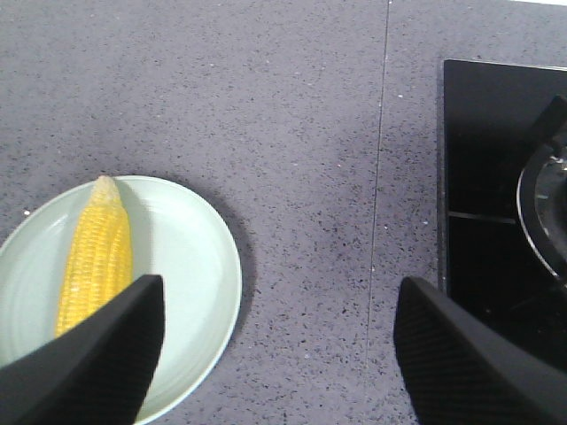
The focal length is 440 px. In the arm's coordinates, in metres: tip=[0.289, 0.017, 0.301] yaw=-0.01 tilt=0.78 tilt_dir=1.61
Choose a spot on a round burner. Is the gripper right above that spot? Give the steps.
Round burner: pixel (546, 213)
Spot straight below the gripper: (286, 358)
Gap right in the picture ≈ 0.215 m
Gap up in the picture ≈ 0.115 m
Picture right, in the arm's axes = (cos(yaw), sin(yaw)) = (cos(-0.01), sin(-0.01)) = (1.000, -0.010)
Picture up, in the arm's axes = (-sin(yaw), cos(yaw)) = (0.010, 1.000)
Move = gap right × picture right + gap up × picture up = 0.215 × (1.000, -0.010) + 0.115 × (0.010, 1.000) = (0.216, 0.113) m
Goal = tip + move = (0.289, 0.017) + (0.216, 0.113) = (0.505, 0.130) m
Length of the move = √(0.216² + 0.113²) = 0.244 m
Lined up (within 0.02 m)? 0.244 ≥ 0.02, so no
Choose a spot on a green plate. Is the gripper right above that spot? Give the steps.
Green plate: pixel (191, 266)
Spot straight below the gripper: (286, 358)
Gap right in the picture ≈ -0.078 m
Gap up in the picture ≈ 0.069 m
Picture right, in the arm's axes = (cos(yaw), sin(yaw)) = (cos(-0.01), sin(-0.01)) = (1.000, -0.010)
Picture up, in the arm's axes = (-sin(yaw), cos(yaw)) = (0.010, 1.000)
Move = gap right × picture right + gap up × picture up = -0.078 × (1.000, -0.010) + 0.069 × (0.010, 1.000) = (-0.077, 0.070) m
Goal = tip + move = (0.289, 0.017) + (-0.077, 0.070) = (0.212, 0.087) m
Length of the move = √((-0.077)² + 0.070²) = 0.104 m
Lined up (within 0.02 m)? 0.104 ≥ 0.02, so no
